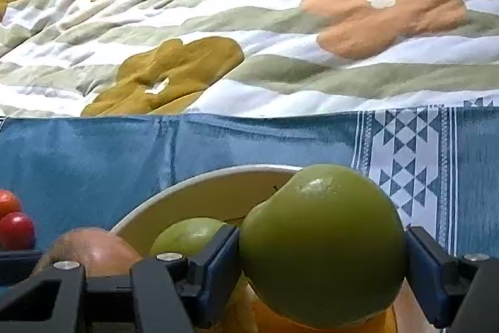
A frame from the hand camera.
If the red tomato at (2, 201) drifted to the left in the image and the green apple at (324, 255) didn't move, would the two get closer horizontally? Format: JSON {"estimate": "no"}
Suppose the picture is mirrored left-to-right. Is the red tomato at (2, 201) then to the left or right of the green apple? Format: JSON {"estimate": "right"}
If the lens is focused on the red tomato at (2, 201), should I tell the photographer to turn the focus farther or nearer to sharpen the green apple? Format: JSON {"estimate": "nearer"}
